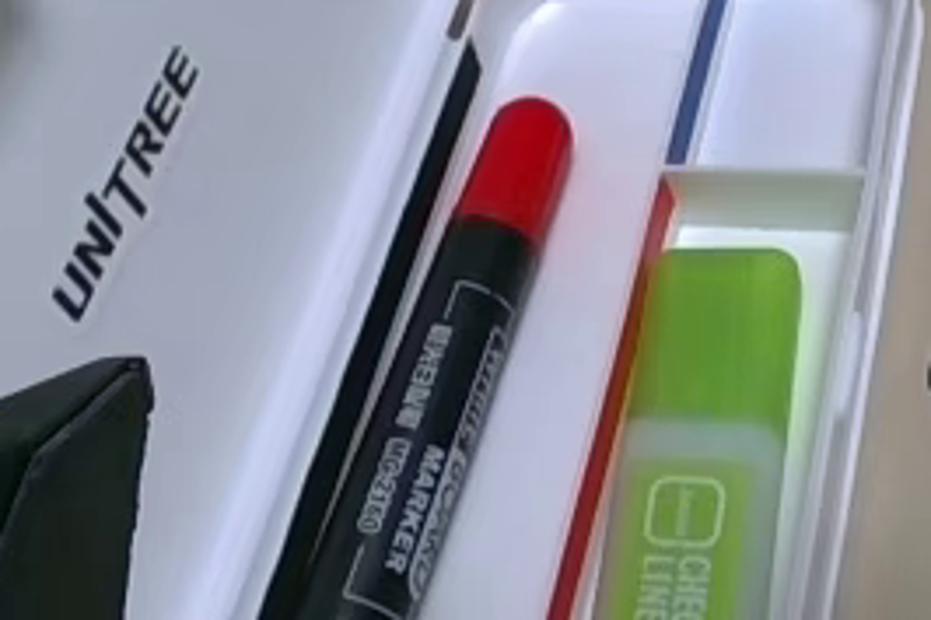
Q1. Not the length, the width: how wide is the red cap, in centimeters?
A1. 1.6 cm

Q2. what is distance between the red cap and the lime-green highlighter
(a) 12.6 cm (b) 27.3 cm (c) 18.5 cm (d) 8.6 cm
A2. d

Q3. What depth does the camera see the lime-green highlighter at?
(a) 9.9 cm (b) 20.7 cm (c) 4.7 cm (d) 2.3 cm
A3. b

